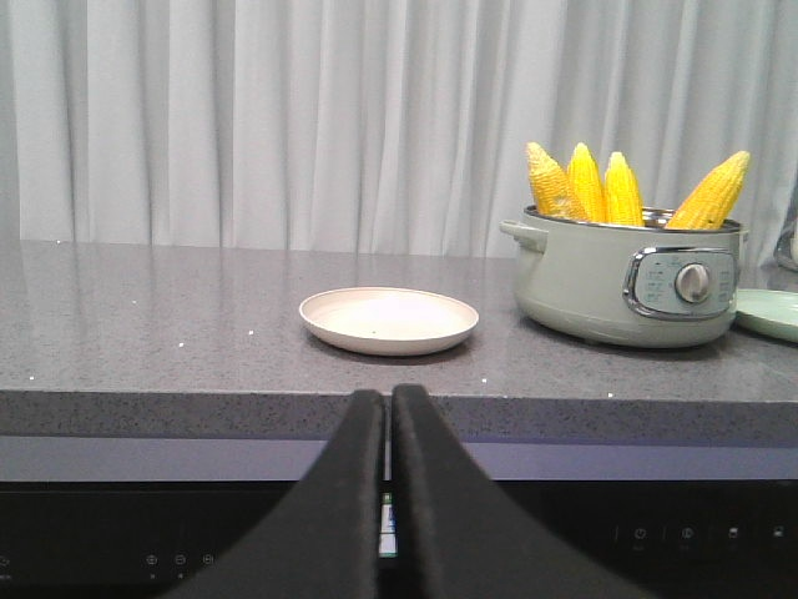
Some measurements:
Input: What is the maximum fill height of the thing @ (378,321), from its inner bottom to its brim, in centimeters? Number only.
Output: 2
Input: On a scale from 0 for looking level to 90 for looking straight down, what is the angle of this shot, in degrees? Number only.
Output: 16
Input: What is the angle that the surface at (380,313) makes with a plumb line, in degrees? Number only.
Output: 82
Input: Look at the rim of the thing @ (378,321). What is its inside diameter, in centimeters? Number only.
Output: 18
